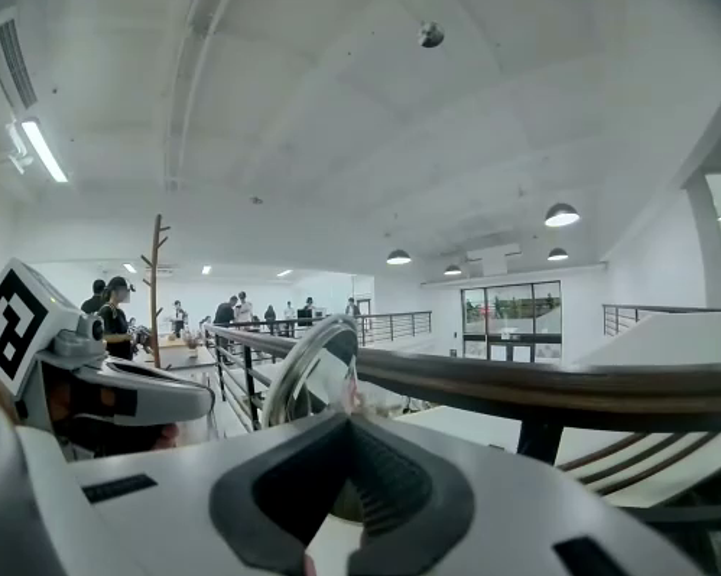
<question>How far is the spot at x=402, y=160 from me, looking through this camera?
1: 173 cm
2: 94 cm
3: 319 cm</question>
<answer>3</answer>
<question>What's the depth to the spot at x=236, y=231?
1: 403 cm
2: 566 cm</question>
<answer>1</answer>
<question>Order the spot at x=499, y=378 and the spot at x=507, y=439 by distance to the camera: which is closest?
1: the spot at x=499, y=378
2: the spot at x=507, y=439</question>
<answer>1</answer>
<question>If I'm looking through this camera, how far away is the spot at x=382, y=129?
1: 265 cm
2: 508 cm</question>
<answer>1</answer>
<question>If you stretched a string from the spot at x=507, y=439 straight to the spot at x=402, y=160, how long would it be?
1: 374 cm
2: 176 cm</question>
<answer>1</answer>
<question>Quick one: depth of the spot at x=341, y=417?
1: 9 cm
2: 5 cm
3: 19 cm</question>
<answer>1</answer>
